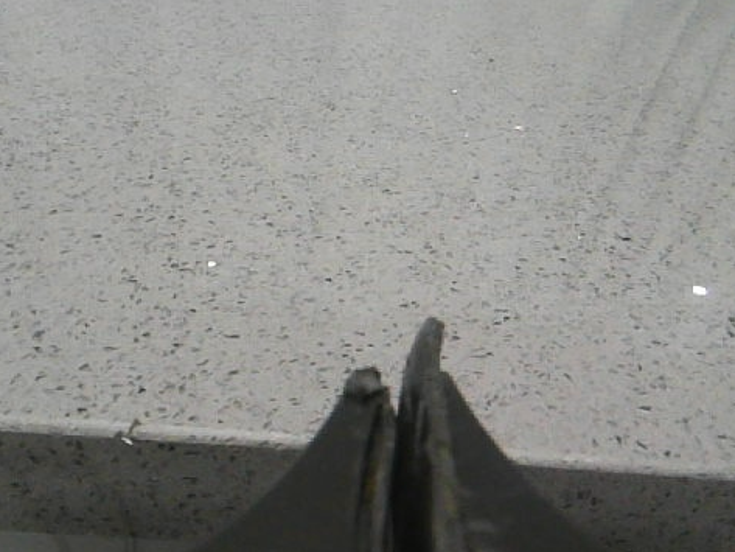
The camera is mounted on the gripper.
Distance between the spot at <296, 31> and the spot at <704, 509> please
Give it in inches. 13.7 inches or so.
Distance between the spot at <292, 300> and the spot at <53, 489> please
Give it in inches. 3.1 inches or so.
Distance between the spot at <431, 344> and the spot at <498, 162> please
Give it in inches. 7.8 inches or so.
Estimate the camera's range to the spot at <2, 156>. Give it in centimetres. It's about 28.8 centimetres away.
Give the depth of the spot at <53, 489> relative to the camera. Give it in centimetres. Approximately 19.1 centimetres.
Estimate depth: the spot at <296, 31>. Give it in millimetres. The spot at <296, 31> sits about 445 millimetres away.
